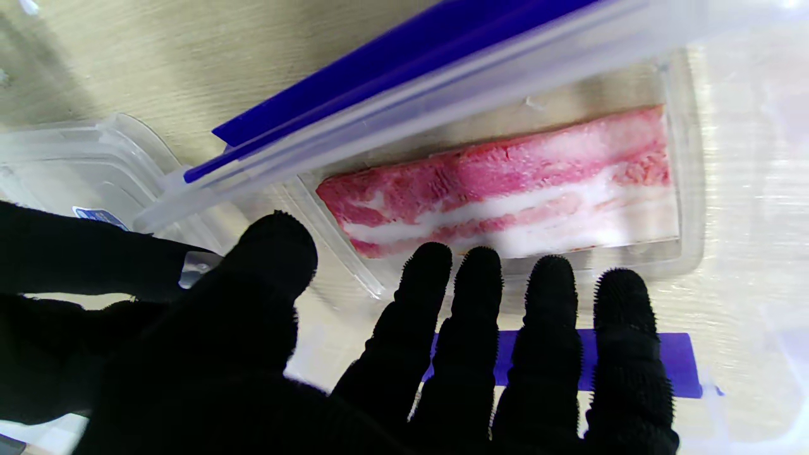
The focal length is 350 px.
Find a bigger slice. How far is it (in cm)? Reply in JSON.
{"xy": [565, 190], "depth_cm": 13.1}
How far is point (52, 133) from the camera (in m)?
0.206
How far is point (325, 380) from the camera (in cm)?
32.1
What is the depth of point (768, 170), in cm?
11.0
